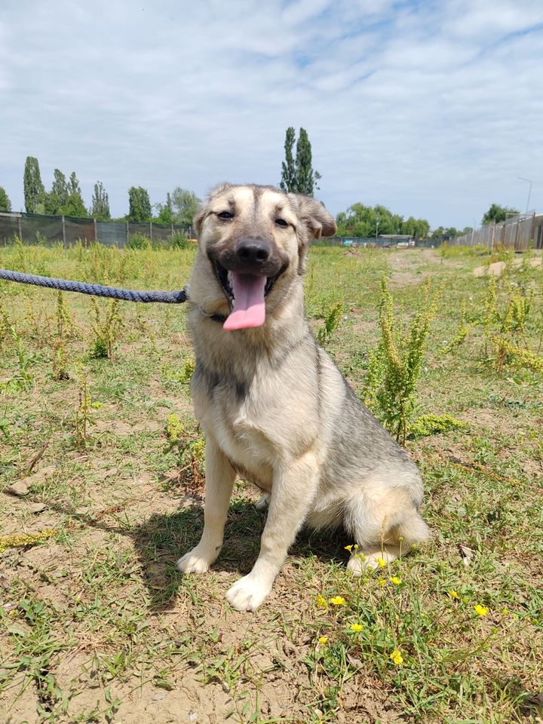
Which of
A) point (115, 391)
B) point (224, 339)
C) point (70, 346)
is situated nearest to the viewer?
point (224, 339)

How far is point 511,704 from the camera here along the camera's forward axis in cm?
175

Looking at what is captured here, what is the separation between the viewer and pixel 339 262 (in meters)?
21.7

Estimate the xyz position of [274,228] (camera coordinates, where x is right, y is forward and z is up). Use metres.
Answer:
(0.02, 2.37, 0.67)

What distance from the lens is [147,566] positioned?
2.49 meters

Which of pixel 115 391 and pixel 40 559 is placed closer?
pixel 40 559

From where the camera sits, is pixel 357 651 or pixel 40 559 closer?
pixel 357 651

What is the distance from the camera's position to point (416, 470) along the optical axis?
108 inches

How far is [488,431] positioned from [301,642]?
2.67m

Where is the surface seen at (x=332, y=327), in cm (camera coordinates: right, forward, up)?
(81, 624, 46)

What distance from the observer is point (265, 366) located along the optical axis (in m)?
2.21

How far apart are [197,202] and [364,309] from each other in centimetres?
733

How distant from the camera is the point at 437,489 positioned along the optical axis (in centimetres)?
320

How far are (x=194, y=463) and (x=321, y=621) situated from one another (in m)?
1.40

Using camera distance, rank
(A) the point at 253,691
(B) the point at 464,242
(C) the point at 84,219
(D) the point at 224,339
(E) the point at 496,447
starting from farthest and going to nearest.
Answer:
(B) the point at 464,242, (C) the point at 84,219, (E) the point at 496,447, (D) the point at 224,339, (A) the point at 253,691

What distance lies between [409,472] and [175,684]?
1.57m

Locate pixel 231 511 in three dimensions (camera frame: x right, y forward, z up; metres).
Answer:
(-0.26, 3.04, -0.97)

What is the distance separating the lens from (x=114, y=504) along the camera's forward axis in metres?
2.96

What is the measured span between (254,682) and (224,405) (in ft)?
3.69

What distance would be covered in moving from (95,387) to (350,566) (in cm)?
323

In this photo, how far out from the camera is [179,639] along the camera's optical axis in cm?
203

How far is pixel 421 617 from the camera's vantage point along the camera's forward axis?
6.74ft
